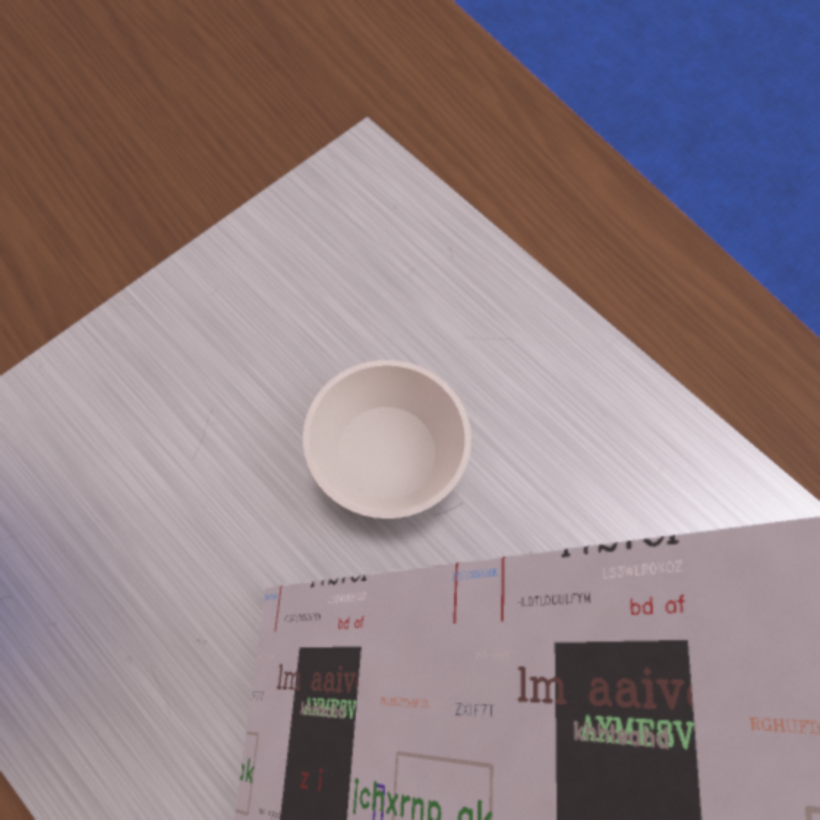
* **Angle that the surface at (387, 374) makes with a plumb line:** 22 deg
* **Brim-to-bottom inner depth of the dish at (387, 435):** 2.0 centimeters
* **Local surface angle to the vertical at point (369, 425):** 90 deg
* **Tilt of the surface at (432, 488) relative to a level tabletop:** 62 deg
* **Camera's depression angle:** 68 deg
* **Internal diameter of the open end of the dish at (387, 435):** 6.2 centimeters
